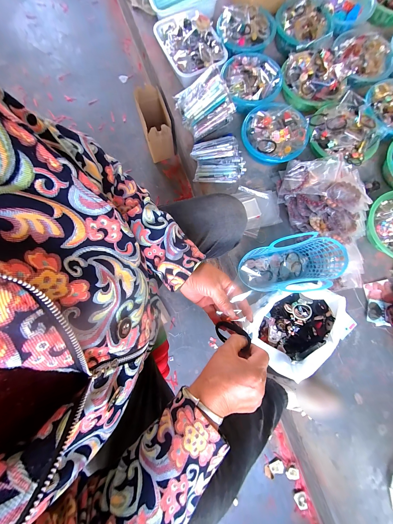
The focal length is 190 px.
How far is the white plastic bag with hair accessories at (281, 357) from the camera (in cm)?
56.4
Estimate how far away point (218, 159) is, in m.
0.659
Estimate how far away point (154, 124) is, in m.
0.812
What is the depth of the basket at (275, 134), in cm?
68.1
